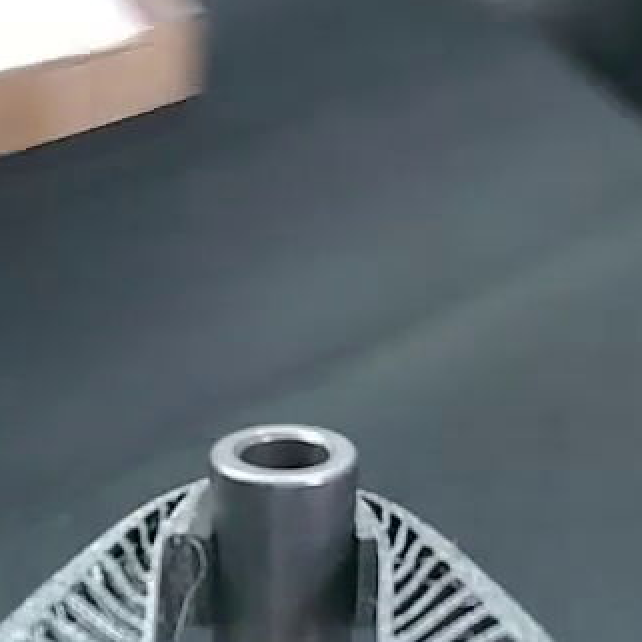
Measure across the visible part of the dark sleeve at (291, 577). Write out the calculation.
Real span ≈ 2.0 cm
Opposite edges: (209, 576), (355, 579)
Apparent span = √((355 - 209)² + (579 - 576)²) = 146 px
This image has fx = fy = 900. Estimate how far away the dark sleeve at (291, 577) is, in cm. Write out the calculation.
Depth = focal length × real span / apparent span = 900 × 2.0 / 146 = 12.3 cm
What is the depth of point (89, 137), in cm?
49.3
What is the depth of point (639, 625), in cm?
37.0
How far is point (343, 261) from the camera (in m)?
0.464
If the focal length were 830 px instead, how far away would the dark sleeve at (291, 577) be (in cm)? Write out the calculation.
Depth = focal length × real span / apparent span = 830 × 2.0 / 146 = 11.4 cm
